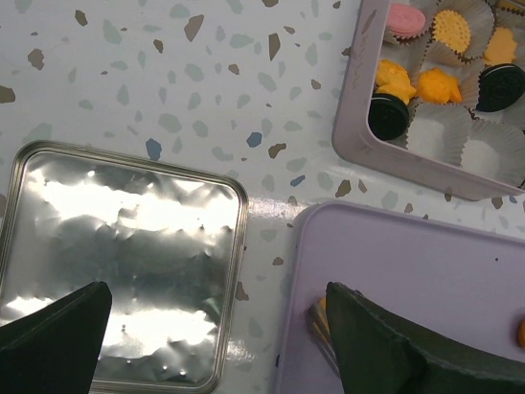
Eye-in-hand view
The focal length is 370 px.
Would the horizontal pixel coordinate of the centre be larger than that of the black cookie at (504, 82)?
no
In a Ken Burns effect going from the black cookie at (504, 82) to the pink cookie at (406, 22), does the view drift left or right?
left
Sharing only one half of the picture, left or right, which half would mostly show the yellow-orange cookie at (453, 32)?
right
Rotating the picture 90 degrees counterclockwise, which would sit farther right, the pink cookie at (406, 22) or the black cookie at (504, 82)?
the black cookie
